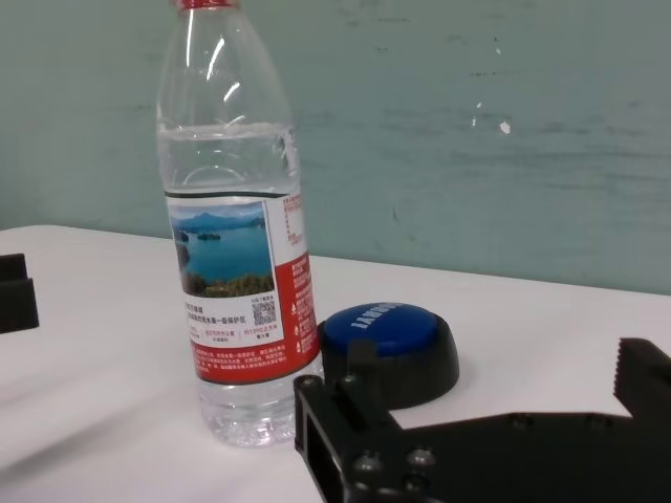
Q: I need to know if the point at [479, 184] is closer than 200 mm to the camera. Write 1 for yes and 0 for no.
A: 0
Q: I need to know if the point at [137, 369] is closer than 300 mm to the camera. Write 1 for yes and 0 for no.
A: 0
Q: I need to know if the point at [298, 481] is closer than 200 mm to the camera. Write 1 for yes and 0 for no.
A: 0
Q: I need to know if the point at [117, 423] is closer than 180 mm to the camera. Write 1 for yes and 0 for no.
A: 0
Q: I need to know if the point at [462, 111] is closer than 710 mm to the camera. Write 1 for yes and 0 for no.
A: 1
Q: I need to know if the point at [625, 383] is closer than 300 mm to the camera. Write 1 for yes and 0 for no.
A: 1
